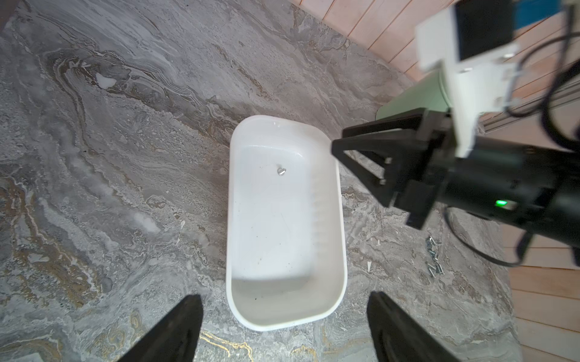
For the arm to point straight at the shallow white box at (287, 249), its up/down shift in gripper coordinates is 5 inches down.
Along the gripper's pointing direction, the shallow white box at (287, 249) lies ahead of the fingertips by 7 inches.
